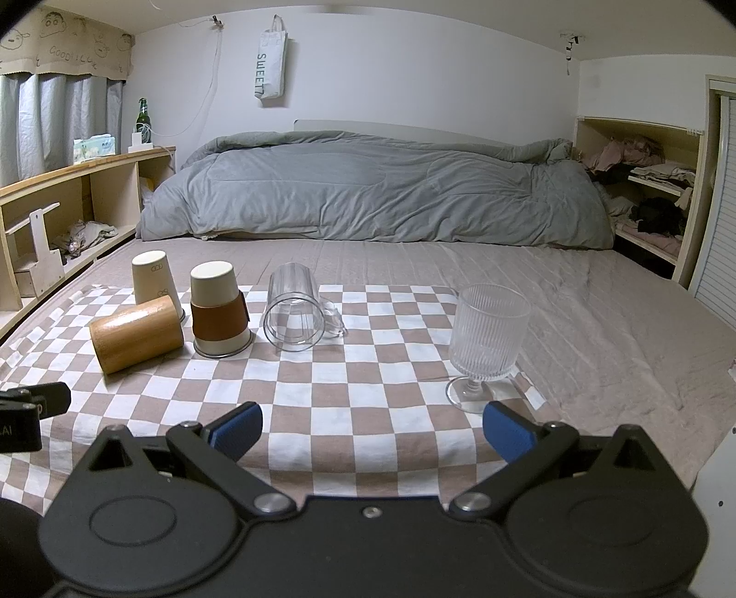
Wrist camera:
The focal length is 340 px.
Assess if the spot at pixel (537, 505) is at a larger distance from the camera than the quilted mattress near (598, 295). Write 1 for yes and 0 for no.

0

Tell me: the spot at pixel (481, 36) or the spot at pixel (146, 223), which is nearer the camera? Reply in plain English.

Between the spot at pixel (481, 36) and the spot at pixel (146, 223), the lens is nearest to the spot at pixel (146, 223).

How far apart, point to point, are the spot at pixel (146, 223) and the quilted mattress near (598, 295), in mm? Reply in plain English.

The spot at pixel (146, 223) and the quilted mattress near (598, 295) are 1423 millimetres apart.

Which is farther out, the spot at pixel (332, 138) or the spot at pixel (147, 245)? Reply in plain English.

From the camera's viewpoint, the farther of the spot at pixel (332, 138) and the spot at pixel (147, 245) is the spot at pixel (332, 138).

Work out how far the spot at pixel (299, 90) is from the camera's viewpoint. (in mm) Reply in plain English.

The spot at pixel (299, 90) lies at roughly 1167 millimetres from the camera.

